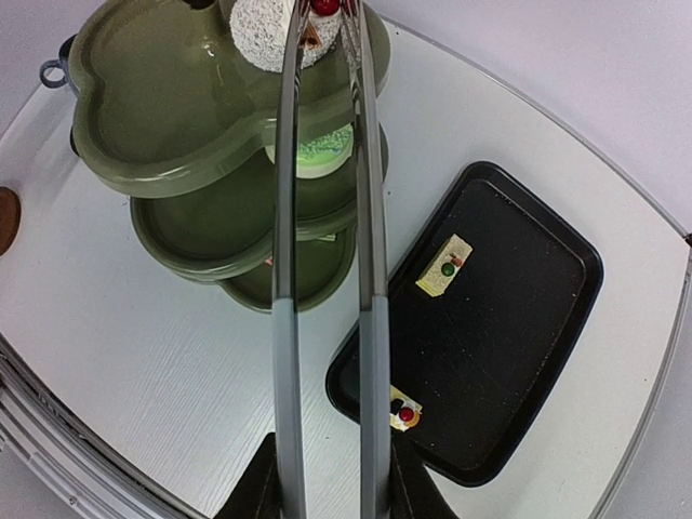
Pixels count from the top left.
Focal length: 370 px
In the eye-in-hand camera, how far vertically is the round white cake located at (257,21) from the gripper's approach line? Give it in millimetres. A rough figure will do.
=> up: 127 mm
Distance the end effector must still advance to draw even with the round white cake located at (257,21)? Give it in millimetres. A rough figure will do.
=> roughly 142 mm
What is the projected distance from the fingertips to the black tray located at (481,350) along the approach direction? Give it in millimetres. A rough figure will do.
=> roughly 254 mm
From the wrist camera, does the round white cake located at (257,21) show up left or right of the gripper?
=> left
How far to the side of the end effector does the black tray lie? Give it in millimetres. A rough figure will do.
=> right: 171 mm
